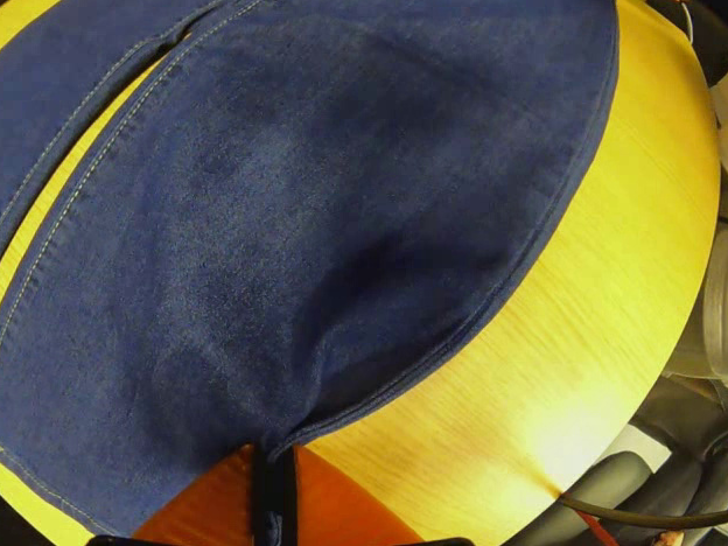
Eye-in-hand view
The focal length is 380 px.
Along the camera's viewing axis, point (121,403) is 0.11 m out.
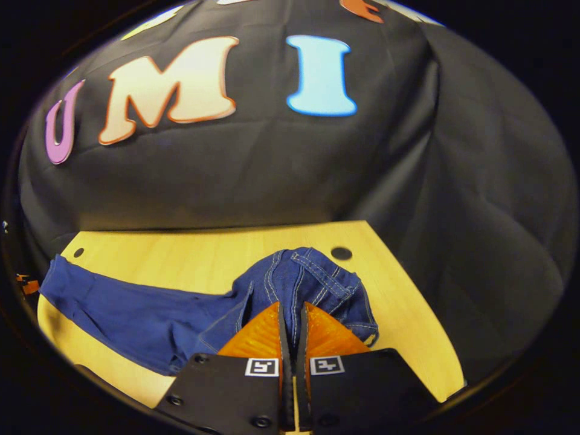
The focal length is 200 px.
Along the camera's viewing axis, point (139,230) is 0.48 m out.
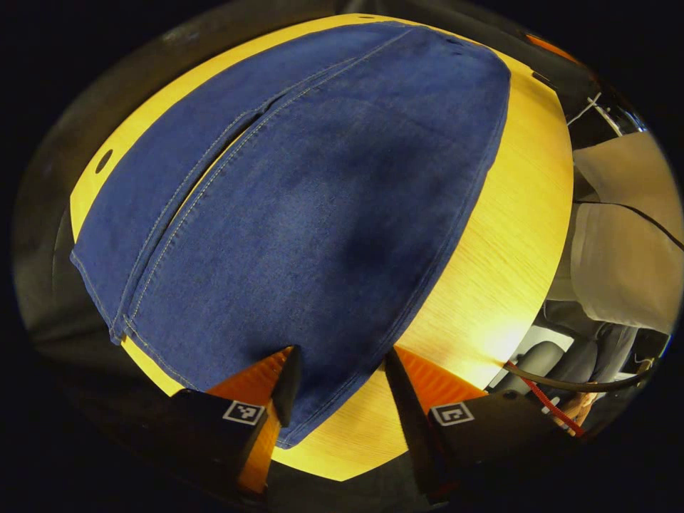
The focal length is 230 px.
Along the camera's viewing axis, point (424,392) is 0.08 m out.
